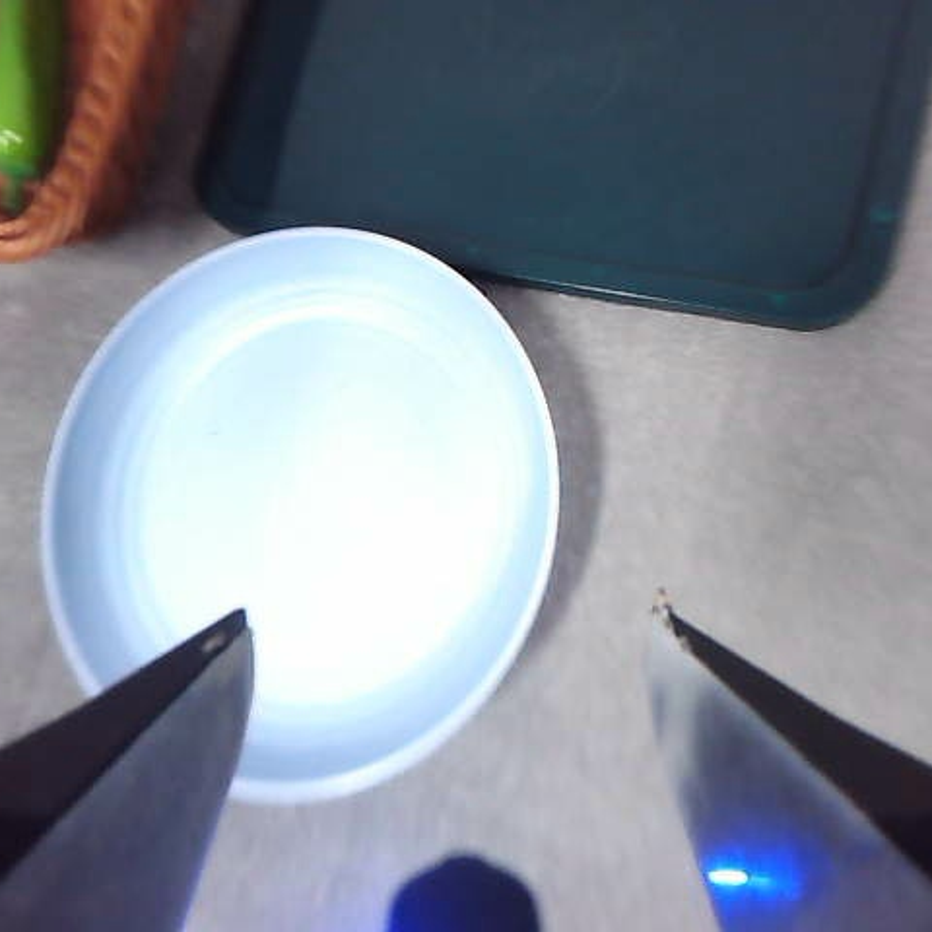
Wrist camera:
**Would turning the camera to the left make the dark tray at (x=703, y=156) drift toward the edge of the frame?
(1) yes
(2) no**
(1) yes

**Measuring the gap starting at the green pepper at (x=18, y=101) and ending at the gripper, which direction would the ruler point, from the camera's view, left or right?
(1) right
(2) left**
(1) right

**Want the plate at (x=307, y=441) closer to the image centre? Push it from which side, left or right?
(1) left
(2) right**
(1) left

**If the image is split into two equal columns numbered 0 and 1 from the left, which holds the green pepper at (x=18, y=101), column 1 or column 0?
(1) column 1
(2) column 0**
(2) column 0

